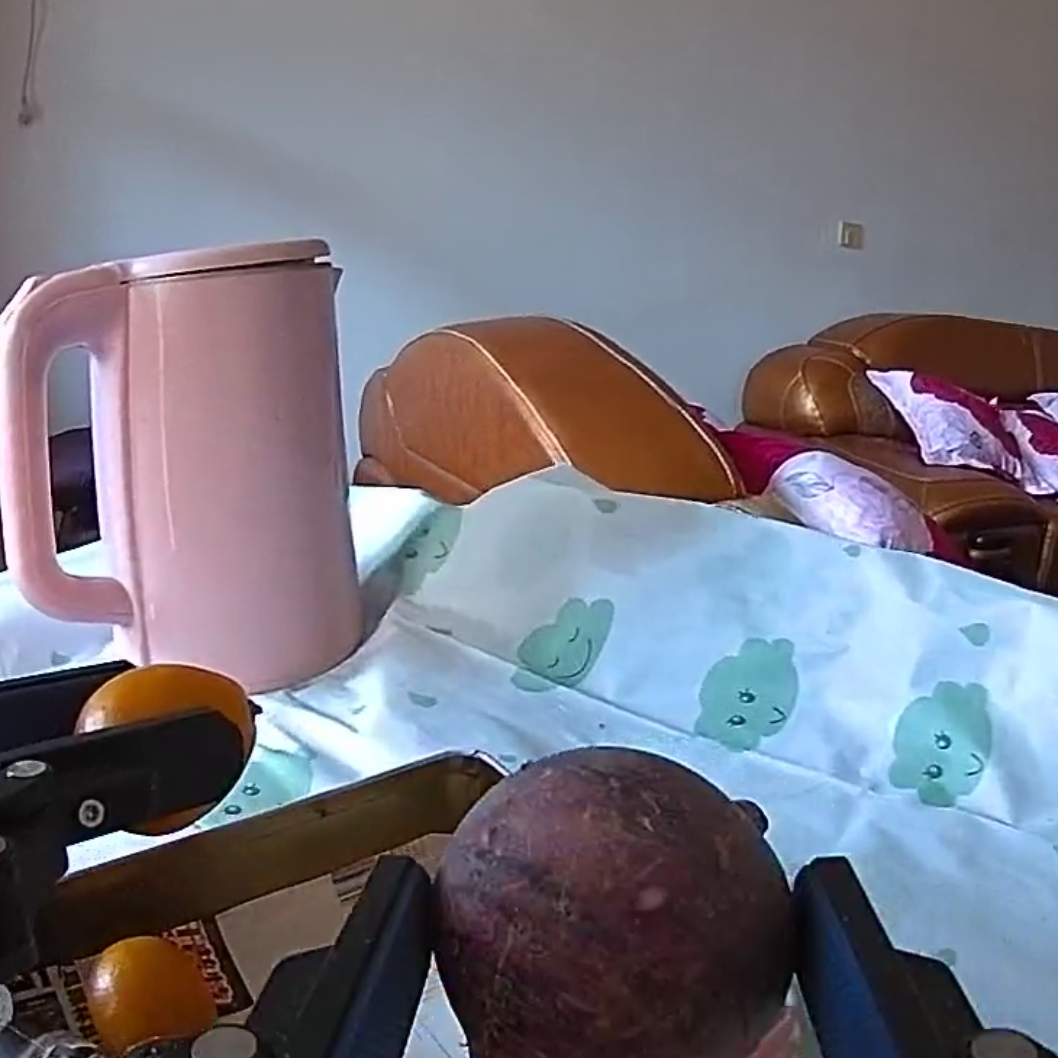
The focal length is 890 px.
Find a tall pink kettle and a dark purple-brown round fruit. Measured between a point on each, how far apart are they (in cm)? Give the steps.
Tall pink kettle: at (213, 352), depth ≈ 35.5 cm
Dark purple-brown round fruit: at (615, 921), depth ≈ 9.6 cm
Offset across the image ≈ 24.0 cm
Depth offset = 35.5 - 9.6 = 25.9 cm
Straight-line distance = sqrt(offset across the image^2 + depth offset^2) = sqrt(24.0^2 + 25.9^2) = 35.3 cm
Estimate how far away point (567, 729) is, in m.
0.391
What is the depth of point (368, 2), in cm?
185.2
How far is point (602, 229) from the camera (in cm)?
238.0
